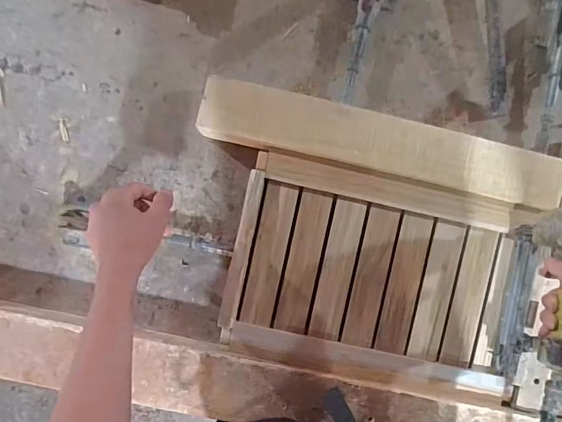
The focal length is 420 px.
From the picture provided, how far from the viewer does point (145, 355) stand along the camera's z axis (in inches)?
23.67

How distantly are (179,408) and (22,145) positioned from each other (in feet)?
1.46

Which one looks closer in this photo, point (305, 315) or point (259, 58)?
point (305, 315)

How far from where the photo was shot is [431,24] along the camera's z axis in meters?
0.65

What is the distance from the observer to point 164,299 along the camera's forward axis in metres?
0.66

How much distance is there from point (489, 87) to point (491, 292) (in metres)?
0.32

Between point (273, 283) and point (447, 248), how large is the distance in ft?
0.88

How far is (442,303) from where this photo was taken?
58.8cm

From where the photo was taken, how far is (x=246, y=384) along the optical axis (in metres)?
0.58

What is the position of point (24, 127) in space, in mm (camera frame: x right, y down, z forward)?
(-363, -113, 694)

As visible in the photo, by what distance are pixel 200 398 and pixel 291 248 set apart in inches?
9.75

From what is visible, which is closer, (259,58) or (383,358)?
(383,358)

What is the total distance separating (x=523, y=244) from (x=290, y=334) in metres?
0.36

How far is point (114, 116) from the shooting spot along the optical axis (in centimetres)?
68.1

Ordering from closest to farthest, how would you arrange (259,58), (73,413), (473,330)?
1. (73,413)
2. (473,330)
3. (259,58)

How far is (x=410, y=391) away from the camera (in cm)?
56.5

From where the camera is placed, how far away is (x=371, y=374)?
590 mm

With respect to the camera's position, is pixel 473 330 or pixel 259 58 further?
pixel 259 58

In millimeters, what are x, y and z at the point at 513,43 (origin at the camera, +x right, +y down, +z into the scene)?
(372, -263, 643)

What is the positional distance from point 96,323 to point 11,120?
41.6 centimetres

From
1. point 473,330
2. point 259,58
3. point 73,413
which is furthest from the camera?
point 259,58

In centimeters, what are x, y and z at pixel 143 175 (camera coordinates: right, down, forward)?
(-19.6, -4.7, 67.1)

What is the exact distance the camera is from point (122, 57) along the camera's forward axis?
2.252 ft
